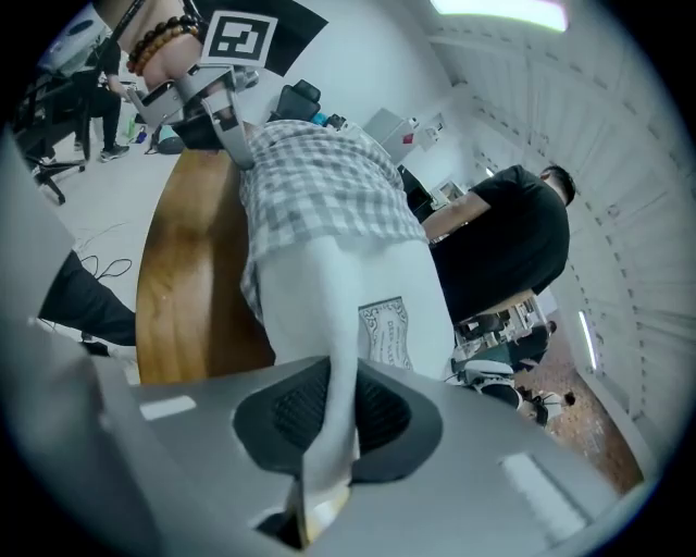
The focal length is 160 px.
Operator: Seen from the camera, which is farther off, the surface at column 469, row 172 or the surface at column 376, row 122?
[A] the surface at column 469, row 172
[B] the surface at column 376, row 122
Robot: [A] the surface at column 469, row 172
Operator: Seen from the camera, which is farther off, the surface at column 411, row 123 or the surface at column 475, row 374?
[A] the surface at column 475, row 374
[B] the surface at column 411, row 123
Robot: [B] the surface at column 411, row 123
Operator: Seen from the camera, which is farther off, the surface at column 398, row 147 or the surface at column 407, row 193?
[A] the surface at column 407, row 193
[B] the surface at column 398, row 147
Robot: [B] the surface at column 398, row 147
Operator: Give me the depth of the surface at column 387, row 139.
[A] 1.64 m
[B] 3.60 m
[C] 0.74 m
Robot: [A] 1.64 m
